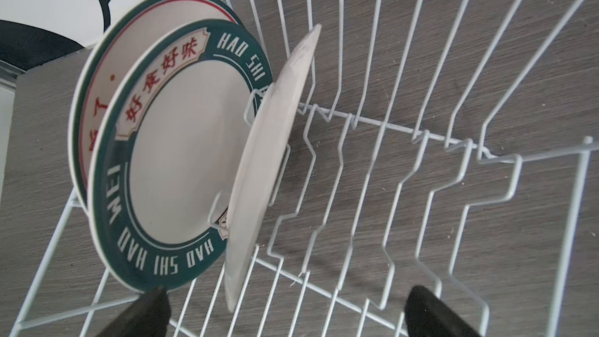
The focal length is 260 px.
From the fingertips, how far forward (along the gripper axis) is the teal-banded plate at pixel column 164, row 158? 8.5 cm from the fingertips.
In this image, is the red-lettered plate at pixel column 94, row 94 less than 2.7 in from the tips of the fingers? No
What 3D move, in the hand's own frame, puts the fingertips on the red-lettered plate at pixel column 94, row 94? It's 9.4 cm to the left, 5.5 cm up and 6.8 cm forward in the gripper's frame.
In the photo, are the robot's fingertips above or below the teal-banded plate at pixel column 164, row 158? In the photo, the robot's fingertips are below the teal-banded plate at pixel column 164, row 158.
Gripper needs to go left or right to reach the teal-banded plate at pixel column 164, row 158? Going by the photo, left.
